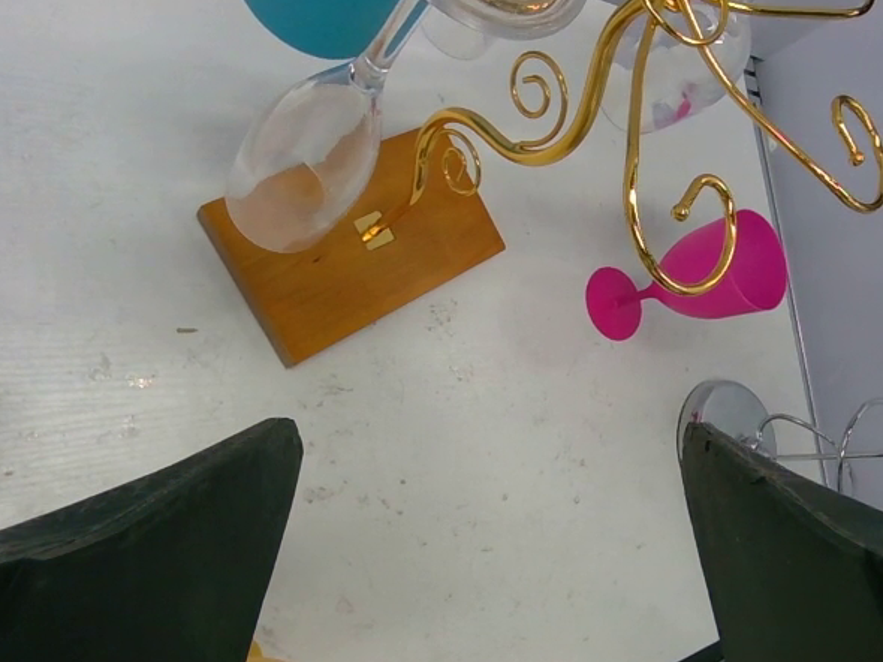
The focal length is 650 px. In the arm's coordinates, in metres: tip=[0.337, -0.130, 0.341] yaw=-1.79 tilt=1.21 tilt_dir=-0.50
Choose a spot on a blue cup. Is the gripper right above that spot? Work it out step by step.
Blue cup: at (315, 24)
Where the gripper would land: (199, 479)
Error right in the image ~ -0.010 m, ignoring height (the point only appears right of the landing spot because of the viewpoint)
Error up in the image ~ 0.198 m
Image right, in the arm's axes = (cos(yaw), sin(yaw)) = (cos(-1.79), sin(-1.79)) = (-0.217, -0.976)
Image up, in the arm's axes = (-sin(yaw), cos(yaw)) = (0.976, -0.217)
Move = error right * image right + error up * image up = -0.010 * (-0.217, -0.976) + 0.198 * (0.976, -0.217) = (0.195, -0.033) m
New position = tip + move = (0.337, -0.130) + (0.195, -0.033) = (0.532, -0.163) m
Distance to move = sqrt(0.195**2 + (-0.033)**2) = 0.198 m
Lined up (within 0.02 m)? 0.198 >= 0.02, so no
